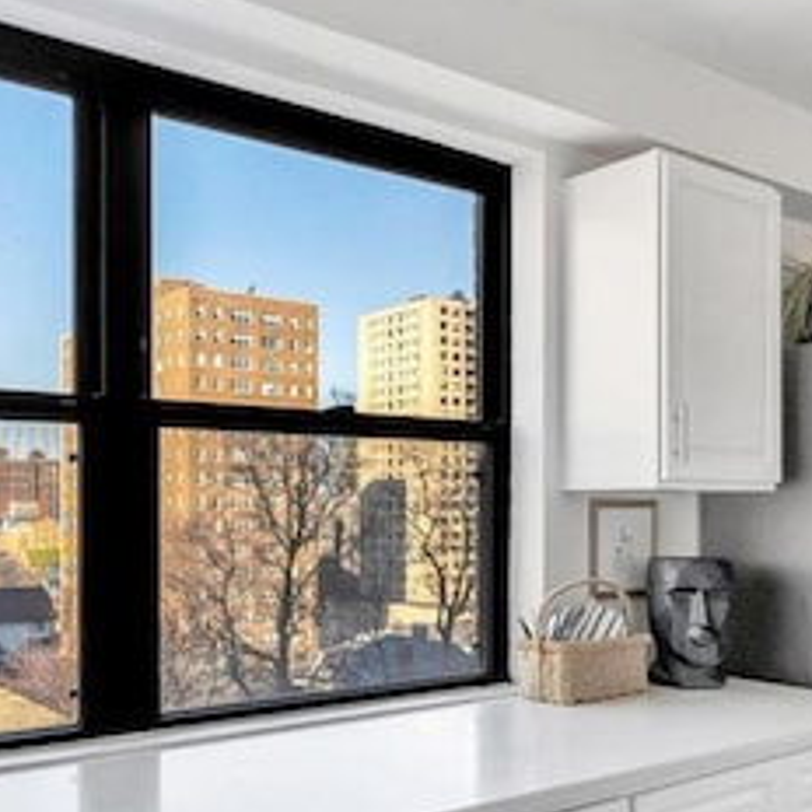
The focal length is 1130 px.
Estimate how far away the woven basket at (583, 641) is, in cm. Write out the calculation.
Edge pixels: (518, 642), (650, 642)
Actual size ≈ 30.4 cm
Apparent size = 650 - 518 = 132 px
Distance from the camera = focal length × actual size / apparent size = 1130 × 30.4 / 132 = 260.2 cm
